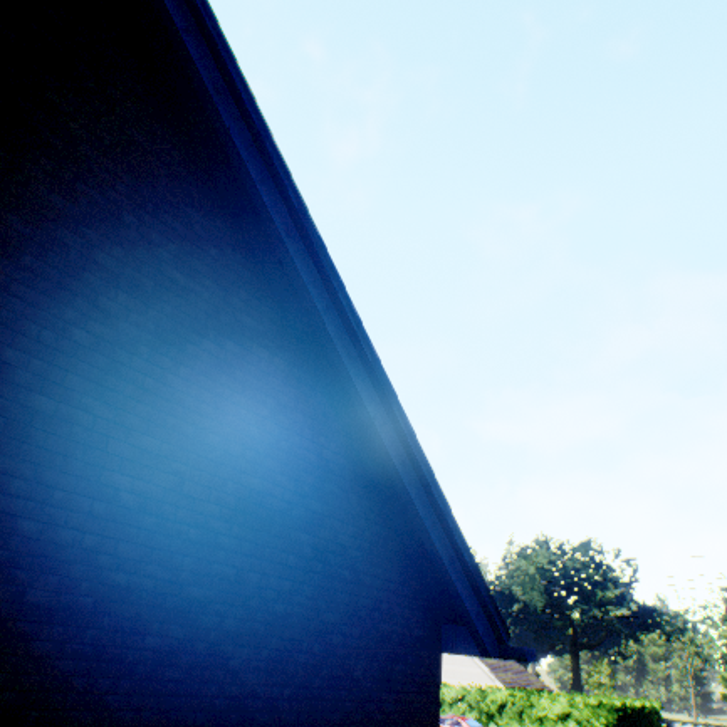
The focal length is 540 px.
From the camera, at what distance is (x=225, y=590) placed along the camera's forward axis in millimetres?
3412

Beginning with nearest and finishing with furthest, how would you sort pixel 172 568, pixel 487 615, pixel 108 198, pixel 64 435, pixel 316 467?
pixel 64 435
pixel 172 568
pixel 108 198
pixel 316 467
pixel 487 615

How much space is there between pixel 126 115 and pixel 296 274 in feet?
5.22

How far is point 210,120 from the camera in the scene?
393 centimetres

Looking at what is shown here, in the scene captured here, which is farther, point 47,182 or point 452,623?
point 452,623

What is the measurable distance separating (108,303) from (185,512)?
56.0 inches

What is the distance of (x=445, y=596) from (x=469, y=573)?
0.47m

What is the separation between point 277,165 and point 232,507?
2505 mm

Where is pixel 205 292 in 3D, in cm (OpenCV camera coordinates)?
(-118, -51, 399)

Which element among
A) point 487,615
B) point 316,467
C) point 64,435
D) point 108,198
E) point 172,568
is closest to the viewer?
point 64,435

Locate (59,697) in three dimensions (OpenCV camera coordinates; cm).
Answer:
(-156, 171, 247)

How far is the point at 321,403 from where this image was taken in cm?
469

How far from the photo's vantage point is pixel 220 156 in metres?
4.25

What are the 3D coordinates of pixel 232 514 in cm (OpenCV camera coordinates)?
(-93, 107, 363)

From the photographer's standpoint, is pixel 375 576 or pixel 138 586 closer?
pixel 138 586

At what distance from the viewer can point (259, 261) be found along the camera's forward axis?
448 cm

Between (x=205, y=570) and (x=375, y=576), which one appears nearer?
(x=205, y=570)

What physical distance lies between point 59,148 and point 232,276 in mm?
1386

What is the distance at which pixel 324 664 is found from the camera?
3908 millimetres

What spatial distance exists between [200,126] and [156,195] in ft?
2.36

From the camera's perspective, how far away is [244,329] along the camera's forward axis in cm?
420

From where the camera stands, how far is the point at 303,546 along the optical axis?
13.3 feet

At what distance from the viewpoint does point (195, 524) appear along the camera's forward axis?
3374 mm
